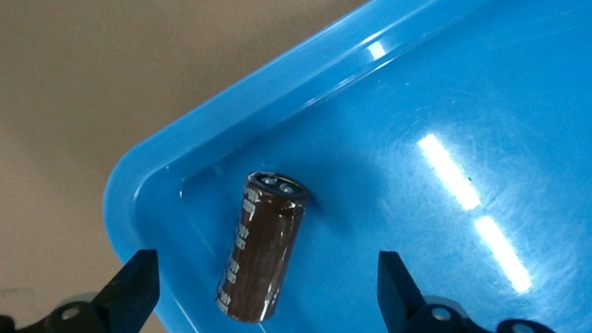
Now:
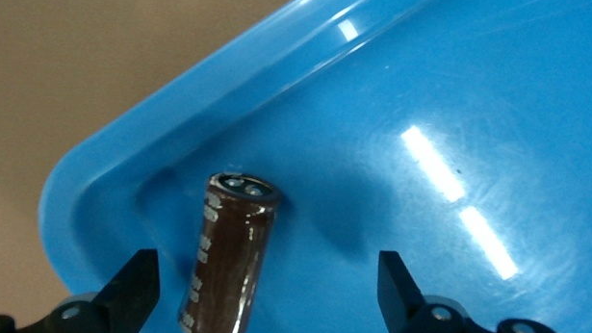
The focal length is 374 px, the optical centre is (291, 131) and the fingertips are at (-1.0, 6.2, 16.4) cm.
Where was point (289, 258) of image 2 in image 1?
[315, 248]
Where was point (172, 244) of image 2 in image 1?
[212, 232]
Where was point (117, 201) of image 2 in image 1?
[168, 193]
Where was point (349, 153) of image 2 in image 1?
[371, 159]
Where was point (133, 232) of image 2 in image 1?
[180, 220]
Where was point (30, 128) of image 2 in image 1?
[92, 127]
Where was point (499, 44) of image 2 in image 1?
[509, 65]
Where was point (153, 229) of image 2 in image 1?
[196, 218]
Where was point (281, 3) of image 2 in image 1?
[316, 25]
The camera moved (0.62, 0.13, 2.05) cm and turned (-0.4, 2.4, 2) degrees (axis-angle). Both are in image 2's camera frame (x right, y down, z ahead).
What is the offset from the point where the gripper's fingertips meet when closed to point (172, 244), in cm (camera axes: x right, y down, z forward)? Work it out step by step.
In image 1: (212, 232)
Lens distortion: small
Corrected for the turn = (212, 232) rotated by (0.4, -2.4, -2) degrees = (199, 233)
Parallax in x = 199 - 172 = 27 px
Pixels from centre = 199 - 291 = -92 px
Depth = (focal length * move right - pixels from centre * move ahead) / parallax = (374 * 0.62 - (-92) * 2.05) / 27 = (231.88 - (-188.6)) / 27 = 420.48 / 27 = 15.6 cm
Right of the camera = (x - centre x) * depth / focal length = (172 - 291) * 15.6 / 374 = -5.0 cm
Down from the camera = (y - centre y) * depth / focal length = (244 - 131) * 15.6 / 374 = 4.7 cm
From the fingertips = (right, down, depth) - fingertips = (-5.0, 4.7, 15.6) - (-1.0, 6.2, 16.4) = (-4.0, -1.5, -0.8) cm
Would closing now pinch that exact spot? maybe
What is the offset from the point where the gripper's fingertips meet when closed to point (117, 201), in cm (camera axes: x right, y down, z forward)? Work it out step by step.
In image 1: (168, 193)
Lens distortion: small
Corrected for the turn = (168, 193) rotated by (0.4, -2.4, -2) degrees = (153, 196)
Parallax in x = 153 - 117 = 36 px
Pixels from centre = 153 - 291 = -138 px
Depth = (focal length * move right - pixels from centre * move ahead) / parallax = (374 * 0.62 - (-138) * 2.05) / 36 = (231.88 - (-282.9)) / 36 = 514.78 / 36 = 14.3 cm
Right of the camera = (x - centre x) * depth / focal length = (117 - 291) * 14.3 / 374 = -6.7 cm
Down from the camera = (y - centre y) * depth / focal length = (201 - 131) * 14.3 / 374 = 2.7 cm
From the fingertips = (right, down, depth) - fingertips = (-6.7, 2.7, 14.3) - (-1.0, 6.2, 16.4) = (-5.7, -3.5, -2.1) cm
Would closing now pinch that exact spot? no
